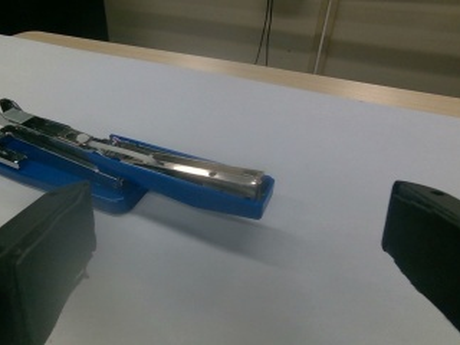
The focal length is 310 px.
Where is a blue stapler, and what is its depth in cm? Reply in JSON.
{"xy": [39, 153], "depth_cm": 21.4}
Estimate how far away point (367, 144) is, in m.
0.25
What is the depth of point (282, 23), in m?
1.31
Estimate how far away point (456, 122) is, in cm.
27.8
